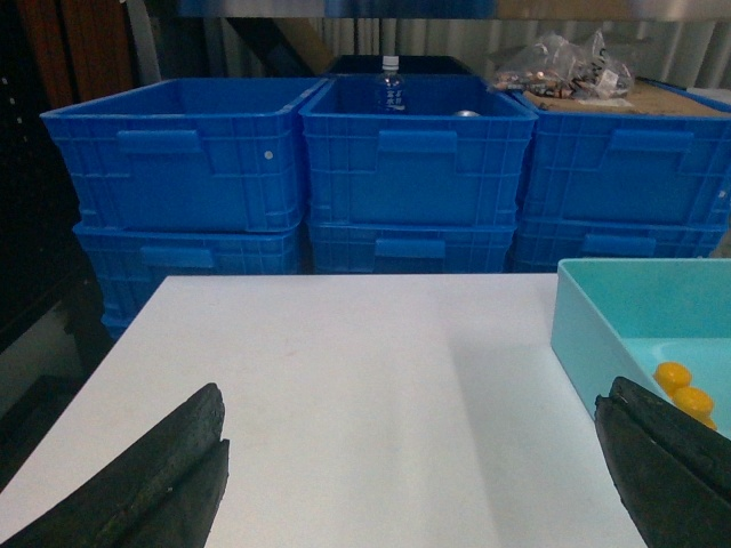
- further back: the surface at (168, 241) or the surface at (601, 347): surface at (168, 241)
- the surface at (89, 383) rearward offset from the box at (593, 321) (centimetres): 6.0
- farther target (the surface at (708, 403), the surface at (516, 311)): surface at (516, 311)
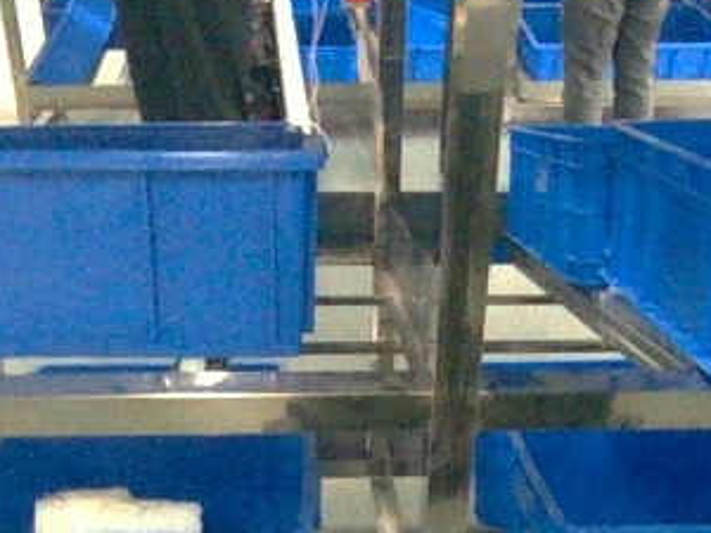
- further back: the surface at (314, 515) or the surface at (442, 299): surface at (314, 515)
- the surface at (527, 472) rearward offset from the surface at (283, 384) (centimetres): 37.5
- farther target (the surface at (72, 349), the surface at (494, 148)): surface at (72, 349)
